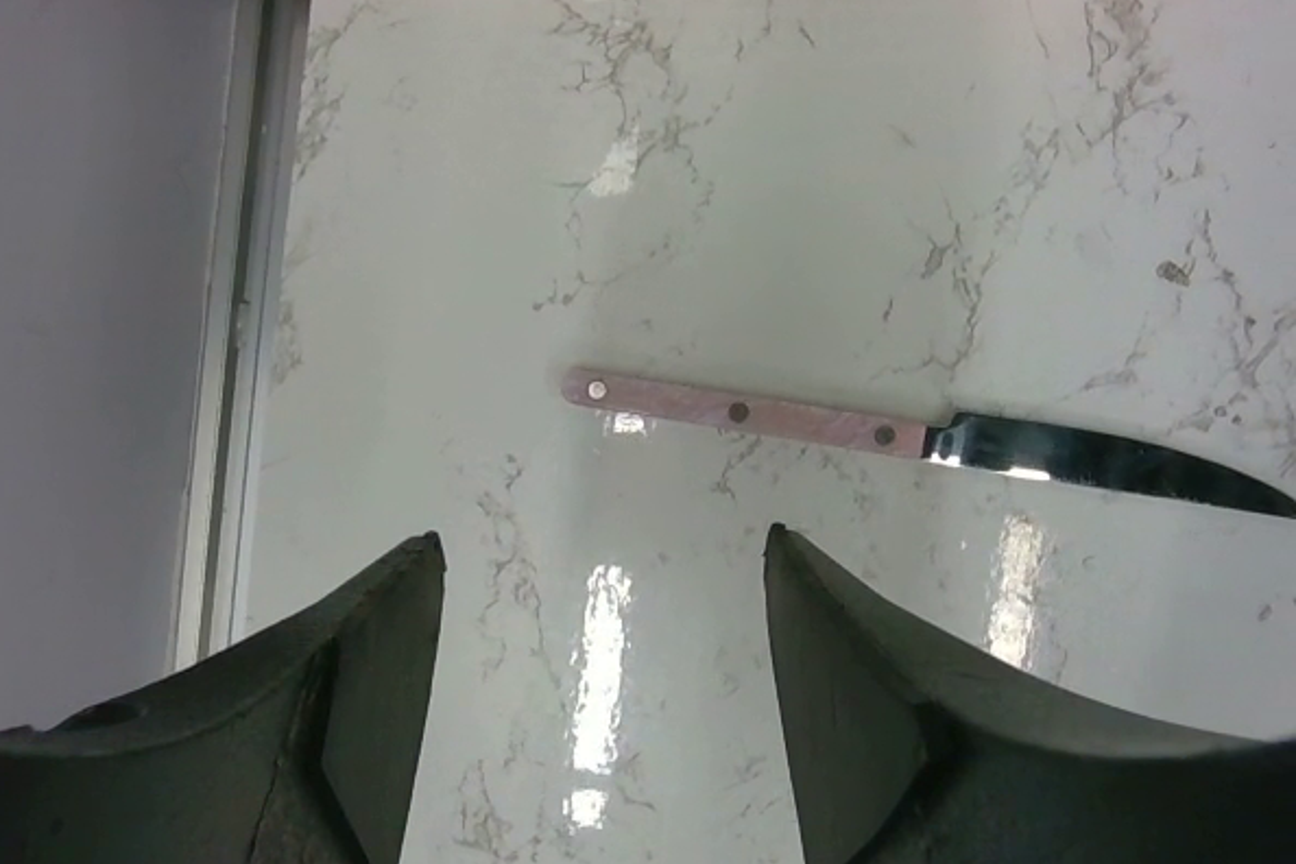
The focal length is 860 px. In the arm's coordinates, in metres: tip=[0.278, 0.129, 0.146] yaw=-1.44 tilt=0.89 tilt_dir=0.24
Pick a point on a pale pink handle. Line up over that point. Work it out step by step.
Pale pink handle: at (751, 413)
Spot straight below the gripper: (661, 507)
Error right in the image ~ 0.029 m
Error up in the image ~ 0.030 m
Image right, in the arm's axes = (cos(yaw), sin(yaw)) = (cos(-1.44), sin(-1.44)) = (0.130, -0.991)
Image up, in the arm's axes = (-sin(yaw), cos(yaw)) = (0.991, 0.130)
Move = error right * image right + error up * image up = 0.029 * (0.130, -0.991) + 0.030 * (0.991, 0.130) = (0.034, -0.025) m
New position = tip + move = (0.278, 0.129) + (0.034, -0.025) = (0.312, 0.104) m
Distance to move = sqrt(0.034**2 + (-0.025)**2) = 0.042 m
Lined up before moving (within 0.02 m)? 0.042 >= 0.02, so no
